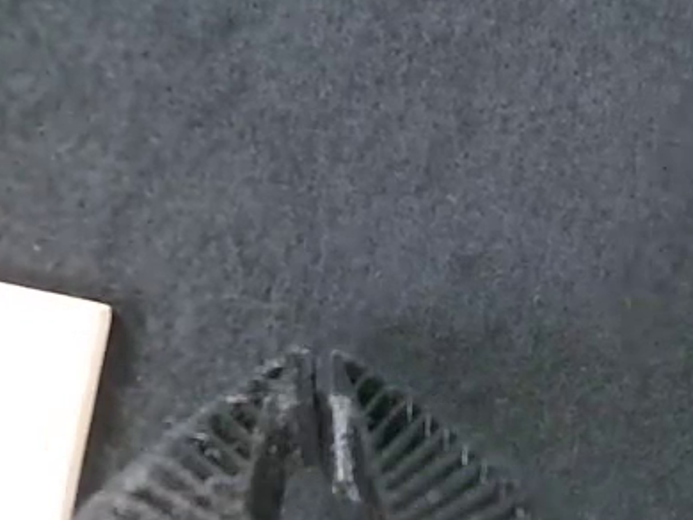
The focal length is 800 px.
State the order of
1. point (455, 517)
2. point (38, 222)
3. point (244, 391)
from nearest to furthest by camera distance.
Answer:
point (455, 517), point (244, 391), point (38, 222)

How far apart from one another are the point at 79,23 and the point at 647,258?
0.342 feet

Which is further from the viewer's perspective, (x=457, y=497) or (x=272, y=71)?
(x=272, y=71)

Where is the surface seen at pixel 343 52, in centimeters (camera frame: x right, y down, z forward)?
(0.0, -3.5, 13.7)

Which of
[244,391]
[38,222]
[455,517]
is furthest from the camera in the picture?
[38,222]

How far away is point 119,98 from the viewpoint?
135mm

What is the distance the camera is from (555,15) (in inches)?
5.45

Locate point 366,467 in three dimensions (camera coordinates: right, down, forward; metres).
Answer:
(0.003, 0.026, 0.101)

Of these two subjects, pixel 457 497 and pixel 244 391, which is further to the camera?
pixel 244 391

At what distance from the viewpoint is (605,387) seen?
141mm

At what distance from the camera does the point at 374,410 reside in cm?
11.3

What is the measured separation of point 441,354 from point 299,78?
0.05m

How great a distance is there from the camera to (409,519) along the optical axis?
0.09m

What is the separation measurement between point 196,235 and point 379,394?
44 mm

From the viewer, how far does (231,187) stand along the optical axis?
0.448 ft

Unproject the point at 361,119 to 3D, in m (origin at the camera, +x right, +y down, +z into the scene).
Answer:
(0.003, -0.024, 0.137)

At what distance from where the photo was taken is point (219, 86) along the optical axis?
0.446ft

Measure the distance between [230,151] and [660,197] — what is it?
2.95 inches

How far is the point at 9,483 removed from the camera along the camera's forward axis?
5.24 inches

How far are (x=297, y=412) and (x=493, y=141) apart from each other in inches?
2.27

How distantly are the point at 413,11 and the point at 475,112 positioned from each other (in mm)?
20

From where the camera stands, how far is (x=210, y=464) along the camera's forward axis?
0.10 m

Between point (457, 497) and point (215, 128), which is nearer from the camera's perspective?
point (457, 497)
